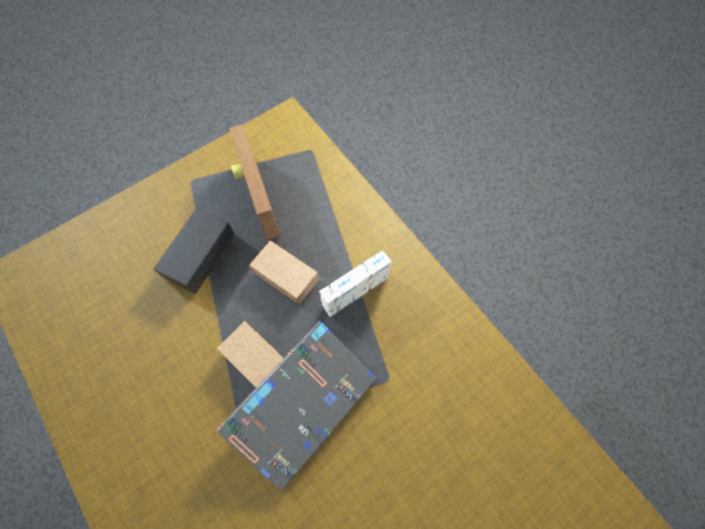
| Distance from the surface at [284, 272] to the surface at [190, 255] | 13.5 cm |
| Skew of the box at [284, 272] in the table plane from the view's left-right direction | 35 deg |
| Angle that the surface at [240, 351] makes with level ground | 0 deg |
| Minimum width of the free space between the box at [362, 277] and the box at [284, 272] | 2.9 cm |
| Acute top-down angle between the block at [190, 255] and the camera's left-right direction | 64 deg |
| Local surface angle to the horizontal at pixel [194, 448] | 0 deg |
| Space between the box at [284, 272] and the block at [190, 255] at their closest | 5.9 cm |
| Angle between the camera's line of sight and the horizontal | 68 deg |
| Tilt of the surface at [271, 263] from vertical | 90 deg |
